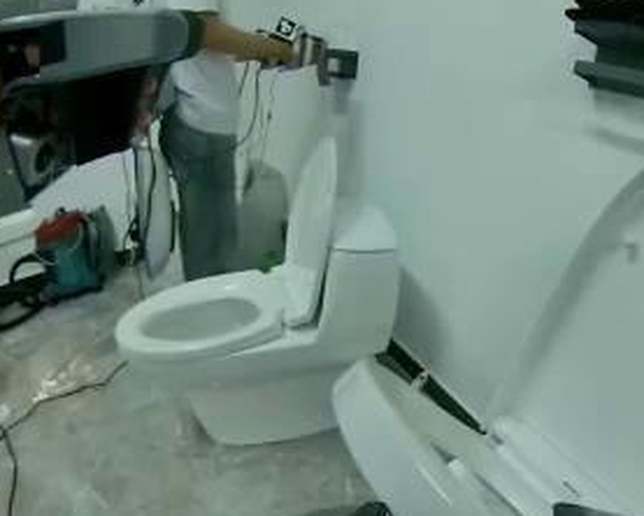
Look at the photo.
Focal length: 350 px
1. Can you tell me which is farther away, the spot at [161, 191] or the spot at [205, 331]?
The farther one is the spot at [161, 191].
2. Tell me the distance between the camera and the spot at [298, 447]. Give it in meters.
It's 0.99 m away.
3. Find the distance between the spot at [349, 15] and the spot at [359, 117]. Give it in meters.
approx 0.44 m
